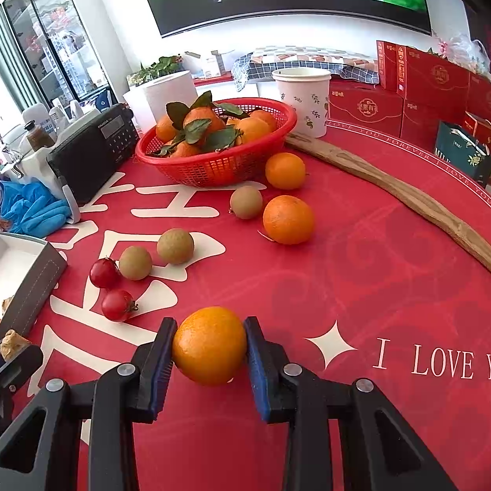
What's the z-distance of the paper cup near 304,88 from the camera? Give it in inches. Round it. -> About 8 in.
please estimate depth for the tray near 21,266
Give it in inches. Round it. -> About 10 in.
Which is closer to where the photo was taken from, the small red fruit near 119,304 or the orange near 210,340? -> The orange.
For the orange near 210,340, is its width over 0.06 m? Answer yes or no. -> No.
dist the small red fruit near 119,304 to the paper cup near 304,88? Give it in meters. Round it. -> About 0.28 m.
